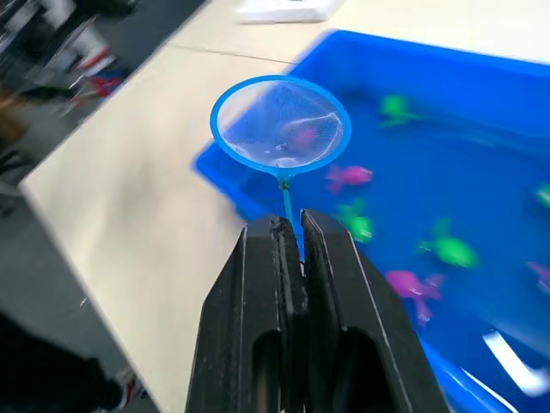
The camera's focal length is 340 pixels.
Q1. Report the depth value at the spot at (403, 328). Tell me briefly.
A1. The depth is 5.9 cm.

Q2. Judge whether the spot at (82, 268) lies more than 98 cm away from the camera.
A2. no

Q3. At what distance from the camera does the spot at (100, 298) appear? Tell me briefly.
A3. 38.8 cm.

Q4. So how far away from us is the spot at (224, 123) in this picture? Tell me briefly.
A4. Looks like 18.7 cm.

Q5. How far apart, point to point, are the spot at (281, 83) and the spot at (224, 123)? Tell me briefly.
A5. 4.2 cm

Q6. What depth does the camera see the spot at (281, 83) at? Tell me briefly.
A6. 19.6 cm from the camera.

